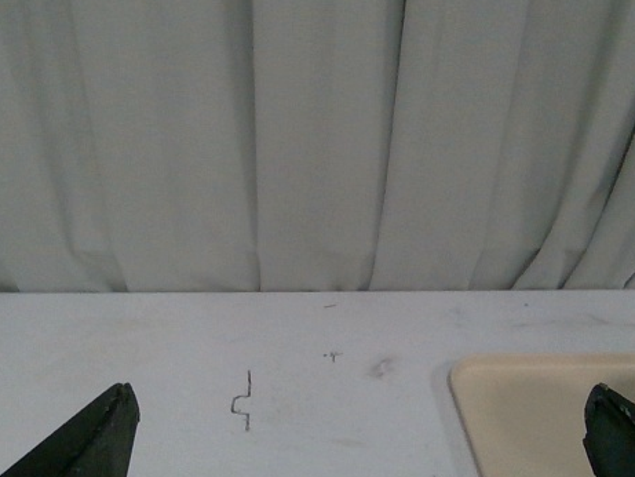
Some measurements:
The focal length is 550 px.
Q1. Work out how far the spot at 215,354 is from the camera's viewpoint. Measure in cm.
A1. Approx. 49.7 centimeters

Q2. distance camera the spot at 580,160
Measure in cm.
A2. Approx. 51.6 centimeters

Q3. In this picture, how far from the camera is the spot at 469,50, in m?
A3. Approx. 0.451 meters

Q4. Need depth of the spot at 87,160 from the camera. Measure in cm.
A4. Approx. 48.8 centimeters

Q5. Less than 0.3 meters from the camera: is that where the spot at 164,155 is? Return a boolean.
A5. False

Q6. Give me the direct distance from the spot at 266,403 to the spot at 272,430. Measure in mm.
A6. Approx. 31 millimeters

